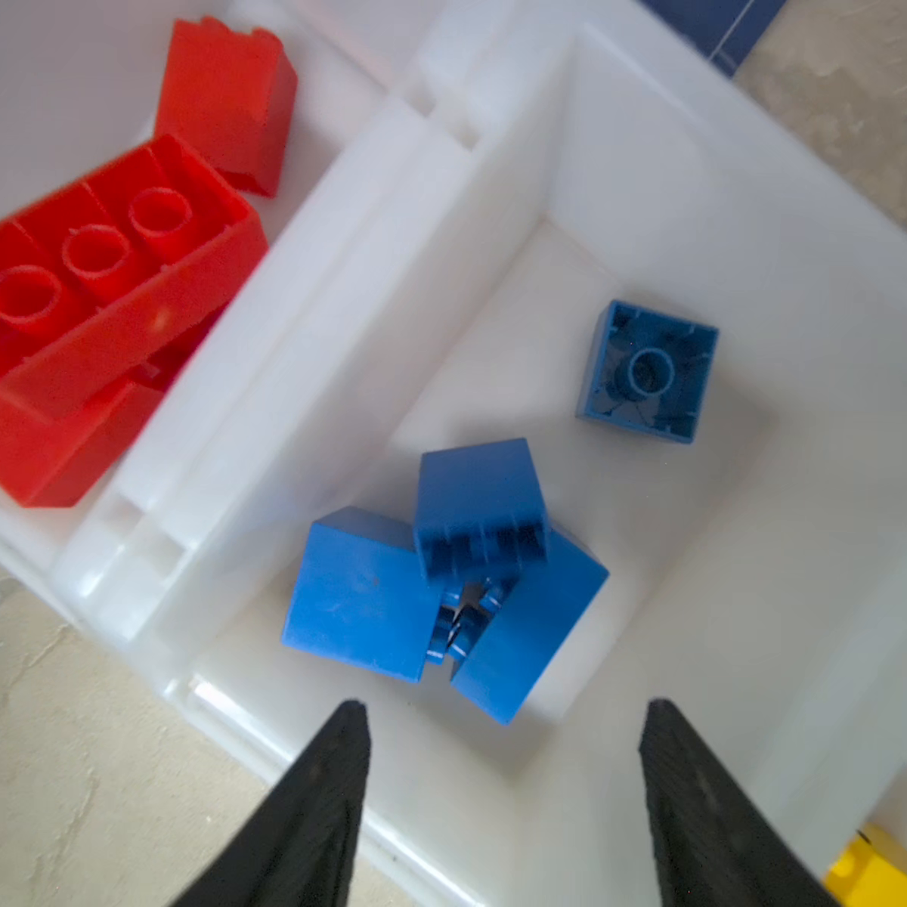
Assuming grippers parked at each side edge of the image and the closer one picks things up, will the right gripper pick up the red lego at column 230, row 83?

no

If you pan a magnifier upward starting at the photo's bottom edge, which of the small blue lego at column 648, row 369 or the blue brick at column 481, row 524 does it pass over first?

the blue brick

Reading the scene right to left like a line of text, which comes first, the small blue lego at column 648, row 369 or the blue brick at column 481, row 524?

the small blue lego

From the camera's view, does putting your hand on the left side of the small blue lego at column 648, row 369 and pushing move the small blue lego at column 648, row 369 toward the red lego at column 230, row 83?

no

